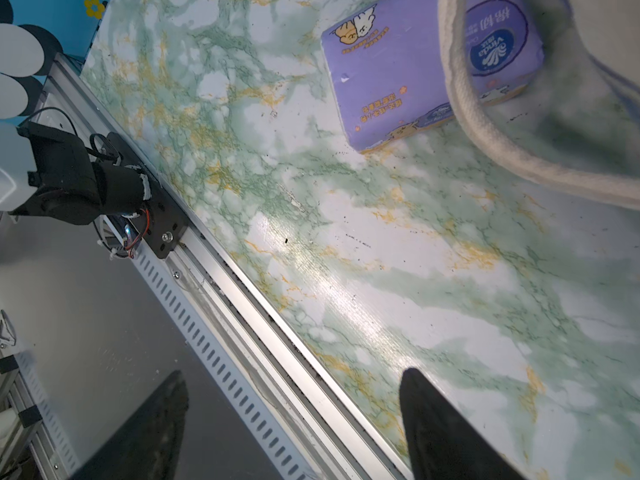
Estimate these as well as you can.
Q: How far are the pincers' tips from the lilac pack in cm?
A: 23.0 cm
